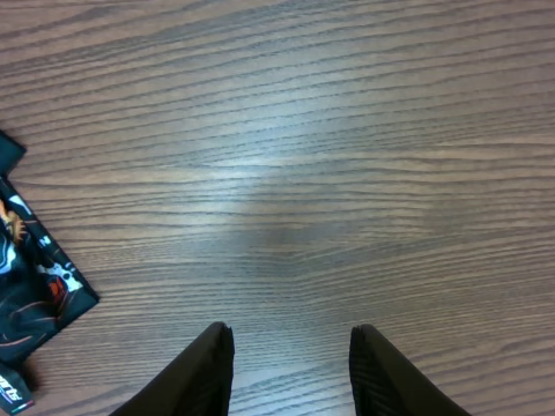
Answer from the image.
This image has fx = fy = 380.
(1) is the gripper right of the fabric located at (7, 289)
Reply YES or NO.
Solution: YES
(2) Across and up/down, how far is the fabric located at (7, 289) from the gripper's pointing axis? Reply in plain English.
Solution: In the tool frame, pointing the fingers straight at the fabric located at (7, 289) calls for a shift of 20 cm to the left and 9 cm down.
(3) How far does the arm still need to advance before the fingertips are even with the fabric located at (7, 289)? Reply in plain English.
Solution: Along the tool axis, the fabric located at (7, 289) sits beyond the tool tip by 14 cm.
